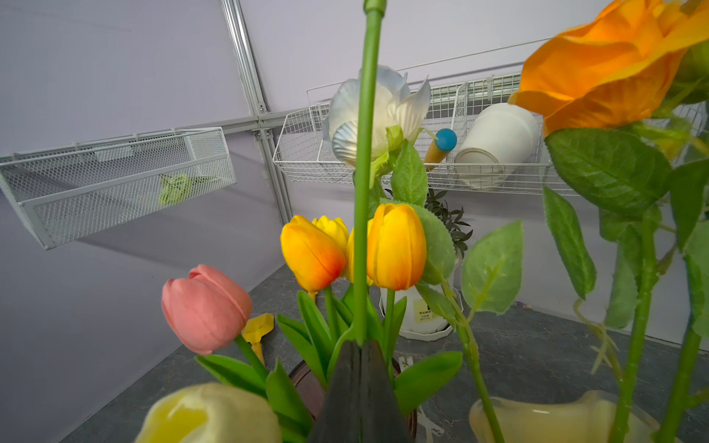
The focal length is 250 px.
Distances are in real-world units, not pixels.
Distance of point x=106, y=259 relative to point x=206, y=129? 29.1 centimetres.
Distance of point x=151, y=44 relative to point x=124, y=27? 4.0 centimetres.
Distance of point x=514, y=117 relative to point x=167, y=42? 66.6 centimetres.
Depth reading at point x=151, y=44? 49.4 centimetres.
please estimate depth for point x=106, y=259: 46.2 centimetres.
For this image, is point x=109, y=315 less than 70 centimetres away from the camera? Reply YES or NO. YES.
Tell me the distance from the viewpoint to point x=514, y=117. 32.4 centimetres.
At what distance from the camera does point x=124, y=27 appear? 46.0 centimetres.
